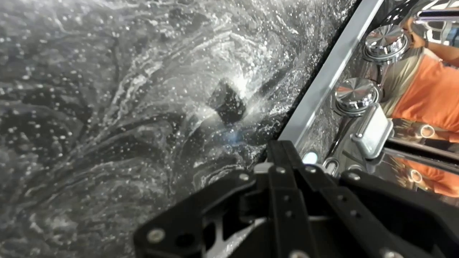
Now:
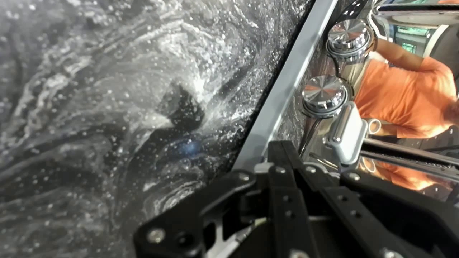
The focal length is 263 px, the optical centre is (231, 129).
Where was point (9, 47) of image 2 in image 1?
[112, 56]
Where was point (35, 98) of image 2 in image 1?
[125, 92]
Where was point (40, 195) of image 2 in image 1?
[124, 160]
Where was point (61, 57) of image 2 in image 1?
[143, 62]
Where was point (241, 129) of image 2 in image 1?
[278, 124]
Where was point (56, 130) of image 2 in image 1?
[137, 115]
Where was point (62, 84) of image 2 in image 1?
[142, 82]
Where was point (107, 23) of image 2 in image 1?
[174, 36]
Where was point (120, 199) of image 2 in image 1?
[176, 171]
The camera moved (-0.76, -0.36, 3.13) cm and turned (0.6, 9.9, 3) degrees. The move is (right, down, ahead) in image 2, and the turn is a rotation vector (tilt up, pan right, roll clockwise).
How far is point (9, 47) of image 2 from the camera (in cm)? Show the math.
Same point in image 1: (112, 56)
Lens distortion: small
Corrected for the turn = (112, 56) rotated by (-0.6, -9.9, -3) degrees = (48, 60)
Shift in x = 48 - 9 = 39 px
Pixels from centre = 48 - 231 = -183 px
Depth = (focal length × move right - pixels from centre × move ahead) / shift = (263 × (-0.76) - (-183) × 3.13) / 39 = (-199.88 - (-572.79)) / 39 = 372.91 / 39 = 9.6 cm
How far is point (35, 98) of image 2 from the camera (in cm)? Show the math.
Same point in image 1: (125, 92)
Lens distortion: small
Corrected for the turn = (125, 92) rotated by (-0.6, -9.9, -3) degrees = (66, 99)
Shift in x = 66 - 35 = 31 px
Pixels from centre = 66 - 231 = -165 px
Depth = (focal length × move right - pixels from centre × move ahead) / shift = (263 × (-0.76) - (-165) × 3.13) / 31 = (-199.88 - (-516.45)) / 31 = 316.57 / 31 = 10.2 cm
